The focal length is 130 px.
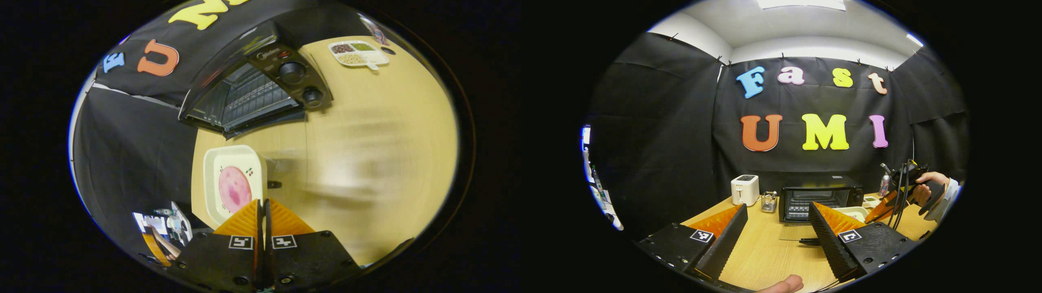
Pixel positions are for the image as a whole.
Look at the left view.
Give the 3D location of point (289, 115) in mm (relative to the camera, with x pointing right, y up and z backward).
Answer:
(62, 82, -276)

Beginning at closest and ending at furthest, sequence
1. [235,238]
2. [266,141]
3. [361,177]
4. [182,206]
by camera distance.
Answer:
[235,238]
[361,177]
[266,141]
[182,206]

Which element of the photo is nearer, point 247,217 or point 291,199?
point 247,217

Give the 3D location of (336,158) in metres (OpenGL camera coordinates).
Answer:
(0.143, -0.021, -0.218)

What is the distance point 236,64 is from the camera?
0.139 metres

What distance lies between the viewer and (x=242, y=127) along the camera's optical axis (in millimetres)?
384

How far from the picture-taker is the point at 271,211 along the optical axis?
0.110 m

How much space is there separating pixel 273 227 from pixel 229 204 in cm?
13.0

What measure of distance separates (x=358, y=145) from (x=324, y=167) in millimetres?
82

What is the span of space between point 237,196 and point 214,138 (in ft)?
1.610

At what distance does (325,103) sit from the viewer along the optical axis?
0.218 m

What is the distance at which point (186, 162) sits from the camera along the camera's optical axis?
1.099 meters

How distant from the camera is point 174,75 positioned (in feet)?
1.454

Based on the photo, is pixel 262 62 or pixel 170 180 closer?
pixel 262 62

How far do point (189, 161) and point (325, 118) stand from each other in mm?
1225

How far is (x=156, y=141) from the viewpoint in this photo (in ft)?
2.715

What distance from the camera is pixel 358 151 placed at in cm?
19.0
